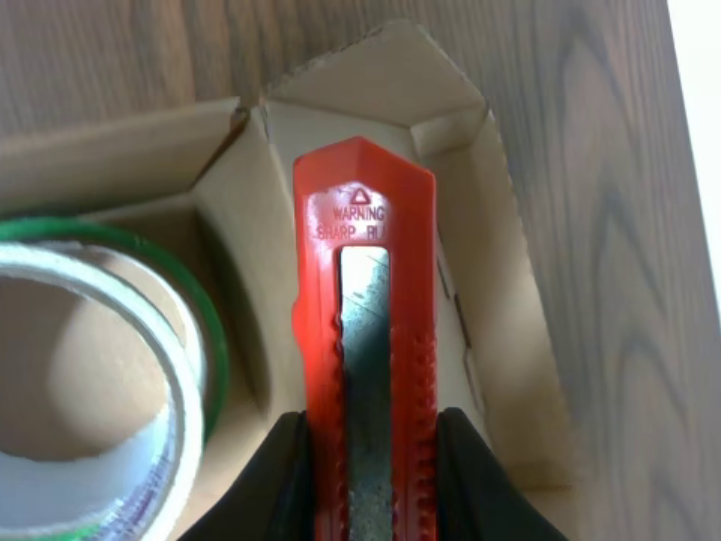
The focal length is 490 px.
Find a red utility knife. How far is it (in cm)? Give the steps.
Pixel: (362, 190)
Edges: (298, 339), (434, 338)
Size in the image = √((434 - 298)² + (339 - 338)²) = 136 px
Physical size ≈ 2.3 cm
Distance from the camera = focal length × physical size / size in the image = 490 × 2.3 / 136 = 8.3 cm
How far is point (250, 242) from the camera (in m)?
0.150
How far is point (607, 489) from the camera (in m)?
0.311
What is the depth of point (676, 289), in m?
0.348
